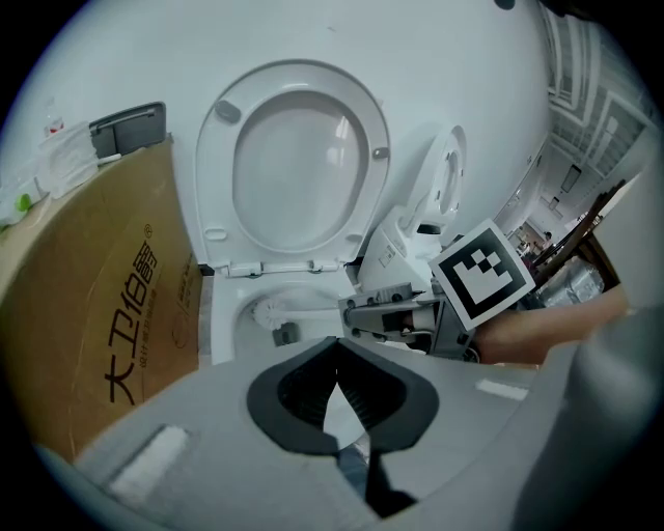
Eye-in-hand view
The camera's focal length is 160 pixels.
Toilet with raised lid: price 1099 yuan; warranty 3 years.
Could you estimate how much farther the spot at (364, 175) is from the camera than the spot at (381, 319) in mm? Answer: 120
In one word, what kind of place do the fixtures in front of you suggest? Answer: Bathroom
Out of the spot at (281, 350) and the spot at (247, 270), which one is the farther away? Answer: spot at (247, 270)
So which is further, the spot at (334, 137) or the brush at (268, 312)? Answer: brush at (268, 312)
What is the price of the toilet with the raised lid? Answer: The toilet with the raised lid is priced at 1099 yuan.
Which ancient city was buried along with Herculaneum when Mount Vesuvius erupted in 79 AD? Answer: Pompeii
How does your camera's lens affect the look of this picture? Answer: The view is strongly curved by a wide fisheye lens, with dark corners.
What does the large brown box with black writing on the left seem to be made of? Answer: Cardboard
